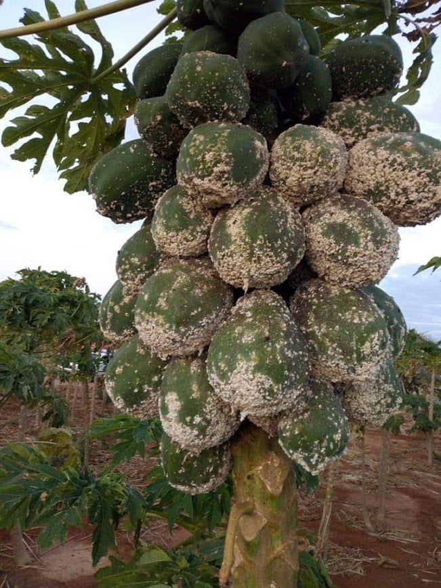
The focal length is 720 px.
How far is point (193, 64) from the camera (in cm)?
104.1
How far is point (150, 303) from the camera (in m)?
1.038
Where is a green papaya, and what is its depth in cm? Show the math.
Pixel: (259, 356)
Opposite edges: (258, 290), (259, 416)
Span in pixels = sqrt((259 - 258)**2 + (416 - 290)**2) = 126 px
Actual span ~ 17.2 cm
Depth = focal length * actual span / span in pixels = 720 * 17.2 / 126 = 98.3 cm
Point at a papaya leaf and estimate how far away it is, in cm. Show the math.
Pixel: (127, 435)
Opposite edges: (89, 431), (158, 438)
Span in pixels = sqrt((158 - 89)**2 + (438 - 431)**2) = 69 px
Actual span ~ 16.3 cm
Depth = focal length * actual span / span in pixels = 720 * 16.3 / 69 = 170.1 cm
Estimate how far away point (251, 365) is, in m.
0.968
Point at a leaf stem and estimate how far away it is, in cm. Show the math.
Pixel: (137, 46)
Opposite edges: (91, 83), (177, 12)
Span in pixels = sqrt((177 - 91)**2 + (83 - 12)**2) = 112 px
Actual span ~ 21.3 cm
Depth = focal length * actual span / span in pixels = 720 * 21.3 / 112 = 136.9 cm
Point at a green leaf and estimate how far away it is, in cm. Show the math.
Pixel: (417, 69)
Opposite edges: (405, 104), (431, 32)
Span in pixels = sqrt((431 - 405)**2 + (104 - 32)**2) = 77 px
Actual span ~ 16.2 cm
Depth = focal length * actual span / span in pixels = 720 * 16.2 / 77 = 151.5 cm
